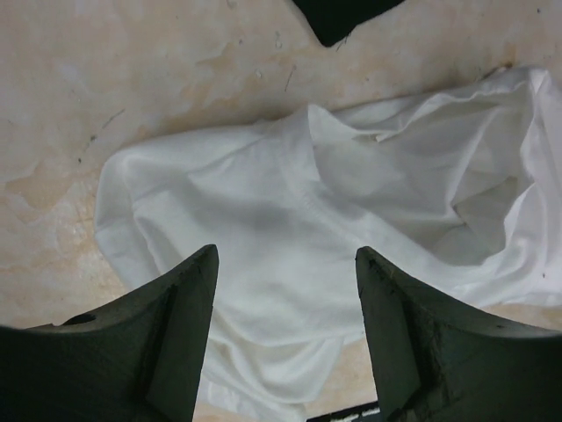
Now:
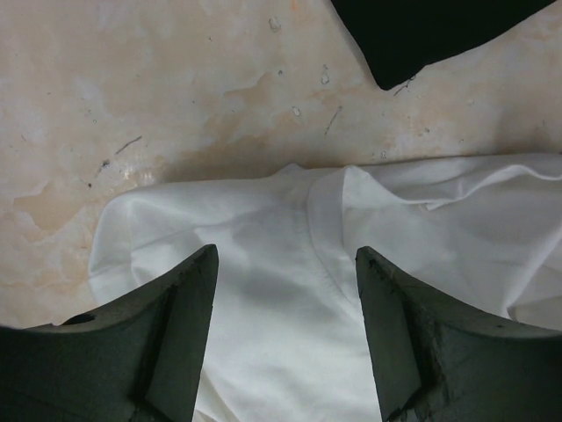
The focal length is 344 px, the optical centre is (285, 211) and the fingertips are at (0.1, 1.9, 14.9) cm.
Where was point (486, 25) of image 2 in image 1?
out of view
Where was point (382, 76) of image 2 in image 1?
[324, 34]
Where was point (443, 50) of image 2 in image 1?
[369, 11]
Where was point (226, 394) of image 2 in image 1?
[233, 319]
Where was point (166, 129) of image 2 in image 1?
[146, 101]
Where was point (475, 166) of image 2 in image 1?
[408, 104]
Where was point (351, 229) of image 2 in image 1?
[321, 160]
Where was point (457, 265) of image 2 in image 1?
[407, 181]
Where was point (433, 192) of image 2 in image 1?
[379, 127]
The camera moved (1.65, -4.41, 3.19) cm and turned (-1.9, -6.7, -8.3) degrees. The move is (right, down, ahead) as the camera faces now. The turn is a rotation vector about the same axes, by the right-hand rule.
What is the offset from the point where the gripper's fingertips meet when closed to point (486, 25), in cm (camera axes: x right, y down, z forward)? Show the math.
Same point in image 1: out of view, so can't triangulate
Depth by eye ≈ 18.2 cm
Right of the camera ≈ 10.8 cm
Down from the camera ≈ -10.0 cm
From the fingertips = (right, down, depth) - fingertips = (10.8, -10.0, 18.2) - (0.1, 1.9, 14.9) = (10.7, -11.9, 3.3) cm
Between the fingers? no
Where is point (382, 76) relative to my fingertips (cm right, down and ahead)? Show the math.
Same point in image 1: (324, 34)
Lens distortion: small
Corrected for the turn = (324, 34) rotated by (1.9, 6.7, 8.3) degrees = (394, 25)
Disparity in y = 25 - 76 = -51 px
Pixels from centre = 25 - 211 = -186 px
Depth = (focal length · move down - pixels from centre · move ahead) / disparity = (344 · (-4.41) - (-186) · 3.19) / (-51) = (-1517.04 - (-593.34)) / (-51) = -923.7 / (-51) = 18.1 cm
Right of the camera = (x - centre x) · depth / focal length = (382 - 285) · 18.1 / 344 = 5.1 cm
Down from the camera = (y - centre y) · depth / focal length = (76 - 211) · 18.1 / 344 = -7.1 cm
From the fingertips = (right, down, depth) - fingertips = (5.1, -7.1, 18.1) - (0.1, 1.9, 14.9) = (5.0, -9.0, 3.2) cm
Between the fingers? no
